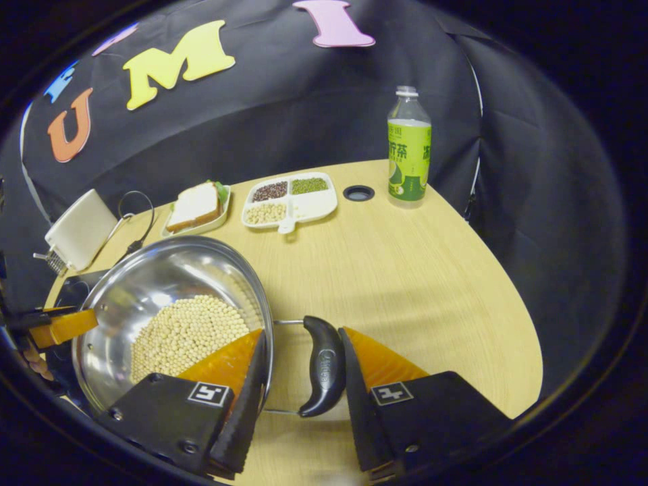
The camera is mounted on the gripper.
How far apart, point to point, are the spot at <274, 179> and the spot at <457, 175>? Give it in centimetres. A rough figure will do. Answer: approx. 62 centimetres
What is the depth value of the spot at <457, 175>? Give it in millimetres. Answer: approx. 624 millimetres
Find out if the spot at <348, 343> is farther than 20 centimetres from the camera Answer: no
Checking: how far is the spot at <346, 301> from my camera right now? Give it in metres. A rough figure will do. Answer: approx. 0.22 metres
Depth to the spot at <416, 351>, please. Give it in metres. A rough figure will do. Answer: approx. 0.17 metres
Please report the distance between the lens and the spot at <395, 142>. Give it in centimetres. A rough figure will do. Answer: approx. 26 centimetres
